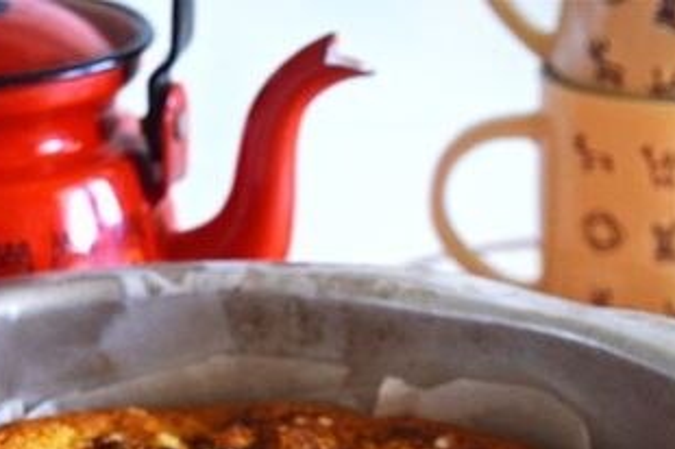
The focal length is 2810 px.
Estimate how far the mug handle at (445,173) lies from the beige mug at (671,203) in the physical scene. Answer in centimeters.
About 8.3 cm.
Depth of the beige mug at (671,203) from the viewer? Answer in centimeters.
Roughly 80.6 cm from the viewpoint.
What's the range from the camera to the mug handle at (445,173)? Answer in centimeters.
The mug handle at (445,173) sits about 86.0 cm away.
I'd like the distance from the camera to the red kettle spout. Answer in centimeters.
Looks like 78.4 cm.
